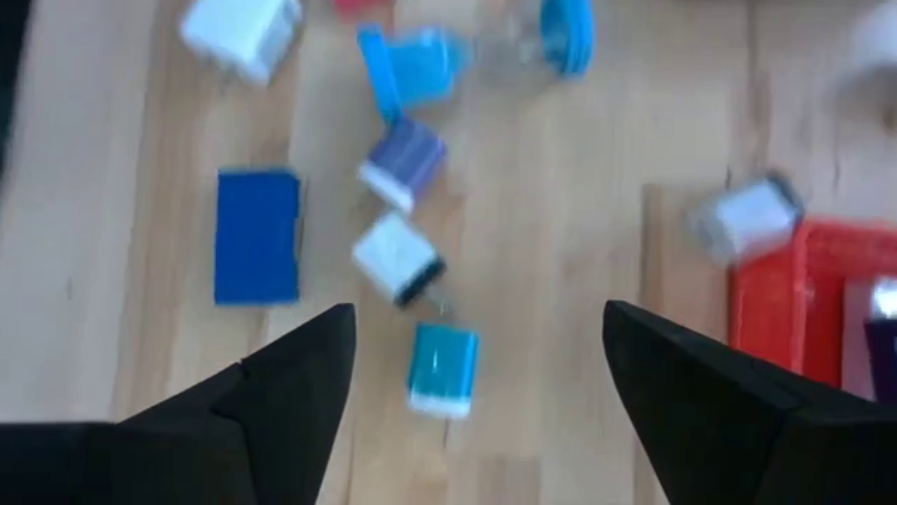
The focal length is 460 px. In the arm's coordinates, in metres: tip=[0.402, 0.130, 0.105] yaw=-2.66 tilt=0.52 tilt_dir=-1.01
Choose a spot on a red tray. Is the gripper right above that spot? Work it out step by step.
Red tray: pixel (786, 293)
Spot straight below the gripper: (478, 324)
Offset right in the picture ~ 0.115 m
Offset up in the picture ~ 0.010 m
Picture right, in the arm's axes = (cos(yaw), sin(yaw)) = (cos(-2.66), sin(-2.66)) = (-0.886, -0.463)
Picture up, in the arm's axes = (-sin(yaw), cos(yaw)) = (0.463, -0.886)
Move = offset right * picture right + offset up * picture up = 0.115 * (-0.886, -0.463) + 0.010 * (0.463, -0.886) = (-0.097, -0.062) m
New position = tip + move = (0.402, 0.130) + (-0.097, -0.062) = (0.305, 0.068) m
Distance to move = sqrt((-0.097)**2 + (-0.062)**2) = 0.115 m
Lined up (within 0.02 m)? 0.115 >= 0.02, so no
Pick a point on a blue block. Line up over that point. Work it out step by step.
Blue block: pixel (257, 268)
Spot straight below the gripper: (478, 324)
Offset right in the picture ~ -0.100 m
Offset up in the picture ~ 0.024 m
Picture right, in the arm's axes = (cos(yaw), sin(yaw)) = (cos(-2.66), sin(-2.66)) = (-0.886, -0.463)
Picture up, in the arm's axes = (-sin(yaw), cos(yaw)) = (0.463, -0.886)
Move = offset right * picture right + offset up * picture up = -0.100 * (-0.886, -0.463) + 0.024 * (0.463, -0.886) = (0.100, 0.025) m
New position = tip + move = (0.402, 0.130) + (0.100, 0.025) = (0.502, 0.155) m
Distance to move = sqrt(0.100**2 + 0.025**2) = 0.103 m
Lined up before moving (within 0.02 m)? 0.103 >= 0.02, so no
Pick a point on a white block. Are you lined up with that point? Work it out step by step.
White block: pixel (238, 32)
Spot straight below the gripper: (478, 324)
Offset right in the picture ~ -0.109 m
Offset up in the picture ~ 0.130 m
Picture right, in the arm's axes = (cos(yaw), sin(yaw)) = (cos(-2.66), sin(-2.66)) = (-0.886, -0.463)
Picture up, in the arm's axes = (-sin(yaw), cos(yaw)) = (0.463, -0.886)
Move = offset right * picture right + offset up * picture up = -0.109 * (-0.886, -0.463) + 0.130 * (0.463, -0.886) = (0.157, -0.065) m
New position = tip + move = (0.402, 0.130) + (0.157, -0.065) = (0.559, 0.065) m
Distance to move = sqrt(0.157**2 + (-0.065)**2) = 0.170 m
Lined up (within 0.02 m)? 0.170 >= 0.02, so no
